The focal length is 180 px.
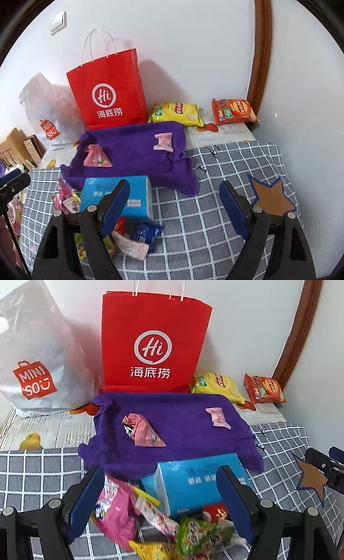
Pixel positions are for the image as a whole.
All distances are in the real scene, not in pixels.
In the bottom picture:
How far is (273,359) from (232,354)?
227 mm

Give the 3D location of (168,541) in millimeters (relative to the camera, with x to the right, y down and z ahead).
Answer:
(-3, 192, 235)

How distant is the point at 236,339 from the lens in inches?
21.18

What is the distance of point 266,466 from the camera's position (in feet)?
1.262

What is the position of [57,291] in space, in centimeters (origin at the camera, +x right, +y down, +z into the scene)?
(-28.2, -32.7, 29.0)

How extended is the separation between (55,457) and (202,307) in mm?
426

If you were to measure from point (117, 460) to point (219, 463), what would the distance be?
0.181 metres

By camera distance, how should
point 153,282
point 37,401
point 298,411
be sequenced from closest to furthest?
1. point 37,401
2. point 153,282
3. point 298,411

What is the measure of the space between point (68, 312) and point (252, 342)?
60.4 centimetres

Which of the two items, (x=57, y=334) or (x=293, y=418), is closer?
(x=57, y=334)

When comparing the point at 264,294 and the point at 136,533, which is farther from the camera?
the point at 264,294

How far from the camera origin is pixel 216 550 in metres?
0.233

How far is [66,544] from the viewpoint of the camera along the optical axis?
4.7 cm

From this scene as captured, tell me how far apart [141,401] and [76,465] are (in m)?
0.226

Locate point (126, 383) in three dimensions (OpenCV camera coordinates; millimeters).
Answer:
(-113, -90, 423)

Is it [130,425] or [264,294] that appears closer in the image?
[130,425]

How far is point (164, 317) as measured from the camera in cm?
32.3

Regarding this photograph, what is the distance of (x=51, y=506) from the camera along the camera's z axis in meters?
0.061

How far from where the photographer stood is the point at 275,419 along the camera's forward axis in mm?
544

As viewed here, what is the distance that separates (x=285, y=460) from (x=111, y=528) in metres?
0.449

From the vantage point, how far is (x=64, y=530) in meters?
0.054

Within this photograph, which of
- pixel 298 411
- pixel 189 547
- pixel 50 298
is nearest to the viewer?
pixel 189 547

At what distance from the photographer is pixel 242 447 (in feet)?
1.273
